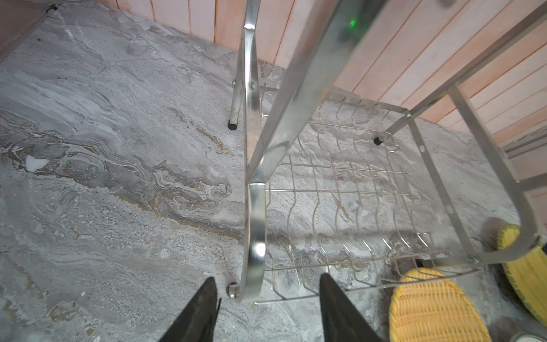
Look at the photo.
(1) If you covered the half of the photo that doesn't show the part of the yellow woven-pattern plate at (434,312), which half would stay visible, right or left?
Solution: Right.
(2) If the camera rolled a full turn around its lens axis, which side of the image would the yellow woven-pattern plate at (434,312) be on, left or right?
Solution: Right.
